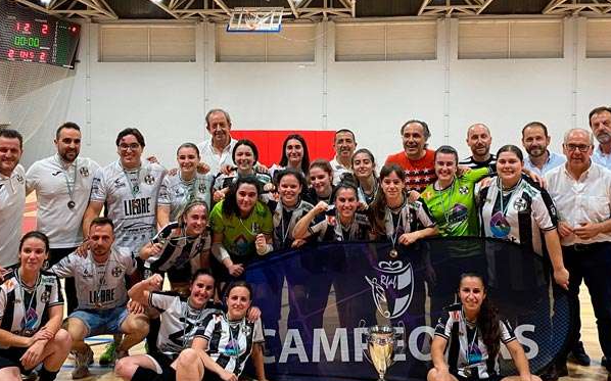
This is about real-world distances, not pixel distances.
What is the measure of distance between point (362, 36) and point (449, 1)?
3.68 metres

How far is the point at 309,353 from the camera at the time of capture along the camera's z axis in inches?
186

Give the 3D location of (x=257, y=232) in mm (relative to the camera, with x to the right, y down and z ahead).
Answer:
(-370, 327, 4830)

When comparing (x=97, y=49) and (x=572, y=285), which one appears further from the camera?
(x=97, y=49)

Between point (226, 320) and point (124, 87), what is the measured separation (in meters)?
21.8

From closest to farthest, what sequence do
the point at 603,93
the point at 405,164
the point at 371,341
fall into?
the point at 371,341 < the point at 405,164 < the point at 603,93

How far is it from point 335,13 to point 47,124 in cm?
1174

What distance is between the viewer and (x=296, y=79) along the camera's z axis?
24.0m

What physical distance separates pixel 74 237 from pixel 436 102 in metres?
20.0

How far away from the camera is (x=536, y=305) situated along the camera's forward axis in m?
4.56

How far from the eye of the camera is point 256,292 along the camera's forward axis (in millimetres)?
4769

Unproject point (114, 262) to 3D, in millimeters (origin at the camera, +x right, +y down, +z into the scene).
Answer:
(-1509, 567, 4918)

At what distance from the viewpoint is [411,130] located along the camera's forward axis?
5.19m

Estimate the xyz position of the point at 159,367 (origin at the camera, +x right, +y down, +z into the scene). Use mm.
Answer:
(-1049, 1274, 4452)

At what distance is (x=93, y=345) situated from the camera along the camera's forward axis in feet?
18.7

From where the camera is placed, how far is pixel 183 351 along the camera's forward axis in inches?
159

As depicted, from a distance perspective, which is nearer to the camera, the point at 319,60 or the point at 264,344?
the point at 264,344

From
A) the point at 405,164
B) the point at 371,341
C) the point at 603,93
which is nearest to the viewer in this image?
the point at 371,341

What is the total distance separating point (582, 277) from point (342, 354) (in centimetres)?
193

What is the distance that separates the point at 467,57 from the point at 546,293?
2028 cm

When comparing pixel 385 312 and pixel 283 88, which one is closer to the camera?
pixel 385 312

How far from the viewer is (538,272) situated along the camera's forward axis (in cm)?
456

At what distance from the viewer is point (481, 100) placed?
23.4 m
